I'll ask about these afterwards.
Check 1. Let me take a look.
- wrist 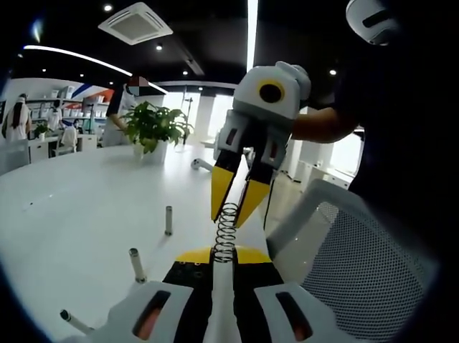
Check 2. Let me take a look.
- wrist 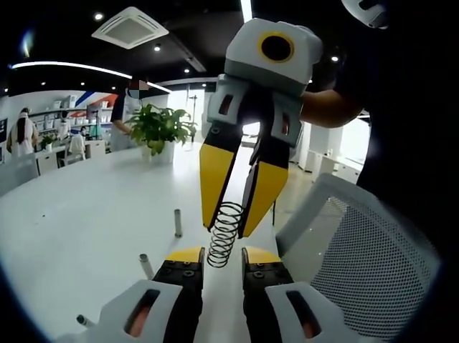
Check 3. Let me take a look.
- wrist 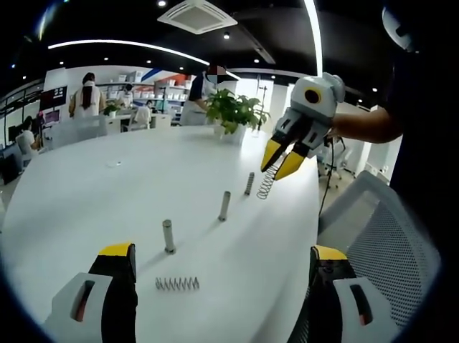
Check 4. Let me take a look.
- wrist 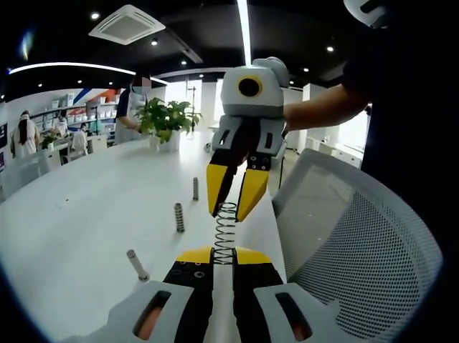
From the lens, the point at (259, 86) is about 14 cm away.
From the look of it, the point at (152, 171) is 53 cm from the camera.
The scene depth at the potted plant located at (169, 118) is 76 cm.
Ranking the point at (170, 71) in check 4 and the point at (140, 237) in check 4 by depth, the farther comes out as the point at (170, 71) in check 4.
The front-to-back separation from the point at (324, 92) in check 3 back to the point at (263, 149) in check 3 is 74 cm.
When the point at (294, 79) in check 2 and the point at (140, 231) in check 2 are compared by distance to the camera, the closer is the point at (294, 79) in check 2.
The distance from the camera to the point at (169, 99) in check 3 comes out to 416 cm.
